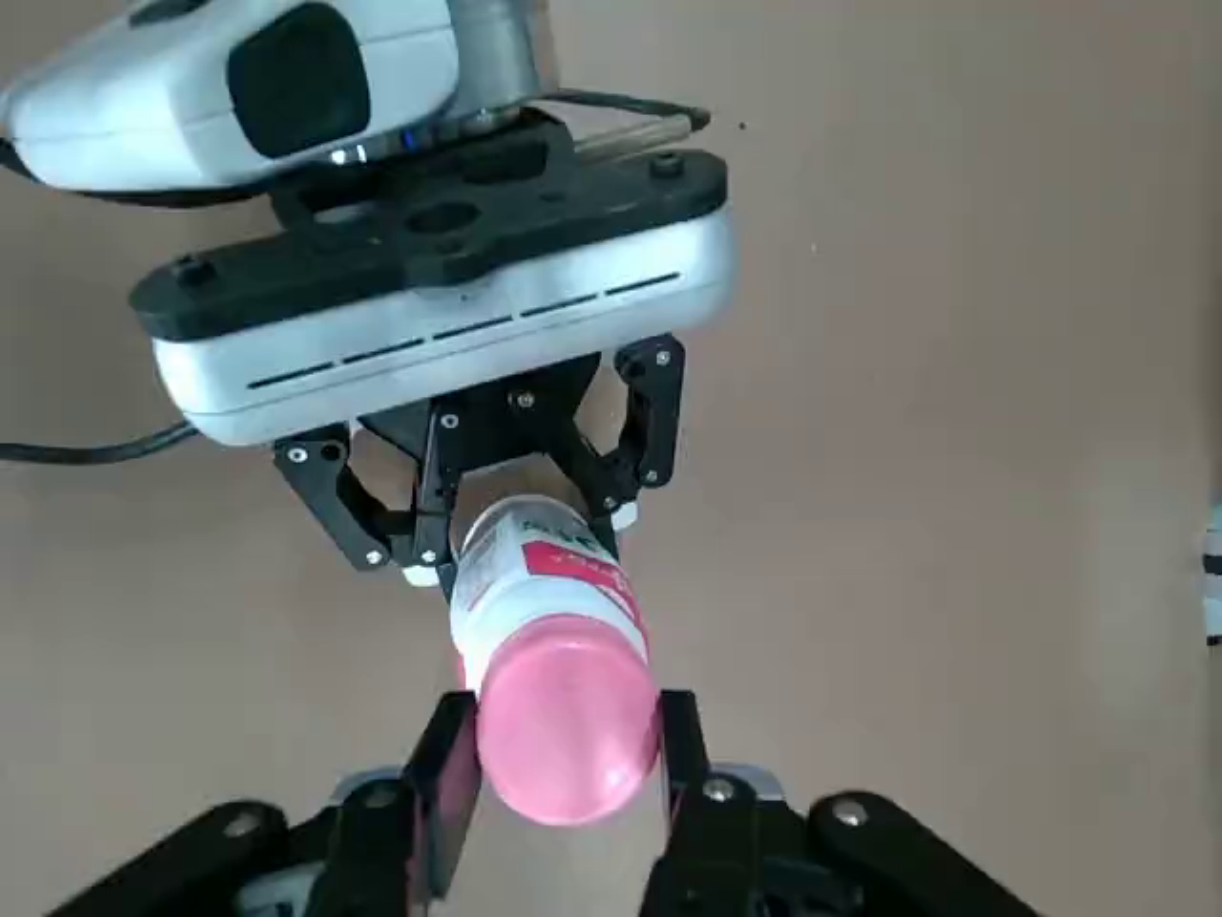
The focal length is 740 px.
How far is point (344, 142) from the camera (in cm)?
11.9
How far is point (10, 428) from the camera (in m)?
0.312
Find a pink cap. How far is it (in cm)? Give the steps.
Position in the image: (558, 715)
Edge pixels: (568, 616), (568, 824)
Apparent size = 824 − 616 = 208 px
Real size ≈ 4.0 cm
Depth = focal length × real size / apparent size = 740 × 4.0 / 208 = 14.2 cm
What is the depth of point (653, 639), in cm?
35.7
